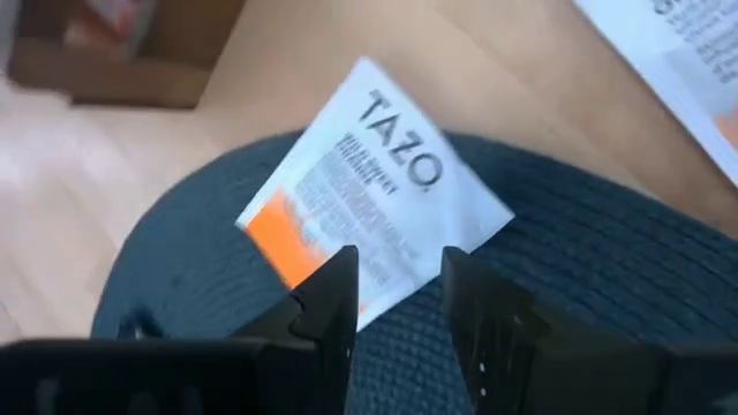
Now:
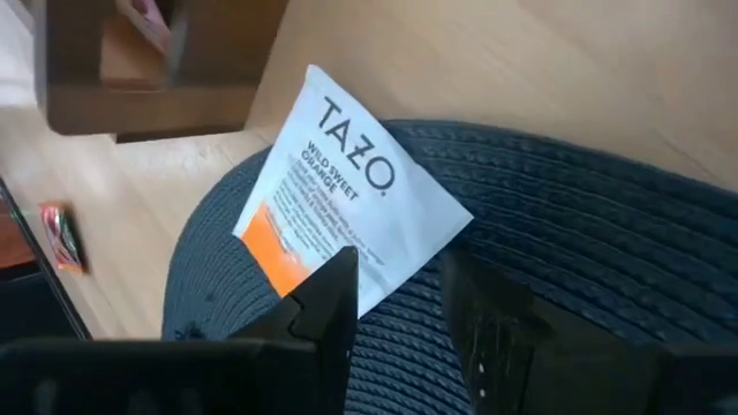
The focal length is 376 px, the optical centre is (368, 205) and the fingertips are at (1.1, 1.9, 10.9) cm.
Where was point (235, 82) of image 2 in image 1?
[192, 64]
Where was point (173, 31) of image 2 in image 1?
[140, 5]
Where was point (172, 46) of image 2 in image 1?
[138, 18]
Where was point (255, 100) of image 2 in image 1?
[209, 84]
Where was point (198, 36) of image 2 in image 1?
[165, 15]
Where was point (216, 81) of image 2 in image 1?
[175, 60]
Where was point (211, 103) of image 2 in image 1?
[170, 80]
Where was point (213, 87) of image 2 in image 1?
[173, 65]
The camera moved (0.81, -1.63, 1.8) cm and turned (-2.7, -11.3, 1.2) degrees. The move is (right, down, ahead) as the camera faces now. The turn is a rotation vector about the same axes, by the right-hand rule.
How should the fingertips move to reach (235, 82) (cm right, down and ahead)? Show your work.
Same point in image 1: (192, 64)
Lens distortion: small
Without the rotation = (192, 64) rotated by (2.7, 11.3, -1.2) degrees = (271, 57)
Disparity in x = 271 − 235 = 36 px
Pixels from centre = 271 − 368 = -97 px
Depth = (focal length × move right − pixels from centre × move ahead) ÷ disparity = (376 × 0.81 − (-97) × 1.8) ÷ 36 = (304.56 − (-174.6)) ÷ 36 = 479.16 ÷ 36 = 13.3 cm
Right of the camera = (x − centre x) × depth ÷ focal length = (235 − 368) × 13.3 ÷ 376 = -4.7 cm
Down from the camera = (y − centre y) × depth ÷ focal length = (82 − 205) × 13.3 ÷ 376 = -4.4 cm
Offset = (right, down, depth) − fingertips = (-4.7, -4.4, 13.3) − (1.1, 1.9, 10.9) = (-5.8, -6.3, 2.4) cm
Between the fingers? no
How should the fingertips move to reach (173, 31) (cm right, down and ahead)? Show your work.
Same point in image 1: (140, 5)
Lens distortion: small
Without the rotation = (140, 5) rotated by (2.7, 11.3, -1.2) degrees = (224, 5)
Disparity in x = 224 − 173 = 51 px
Pixels from centre = 224 − 368 = -144 px
Depth = (focal length × move right − pixels from centre × move ahead) ÷ disparity = (376 × 0.81 − (-144) × 1.8) ÷ 51 = (304.56 − (-259.2)) ÷ 51 = 563.76 ÷ 51 = 11.1 cm
Right of the camera = (x − centre x) × depth ÷ focal length = (173 − 368) × 11.1 ÷ 376 = -5.8 cm
Down from the camera = (y − centre y) × depth ÷ focal length = (31 − 205) × 11.1 ÷ 376 = -5.1 cm
Offset = (right, down, depth) − fingertips = (-5.8, -5.1, 11.1) − (1.1, 1.9, 10.9) = (-6.9, -7.0, 0.2) cm
Between the fingers? no
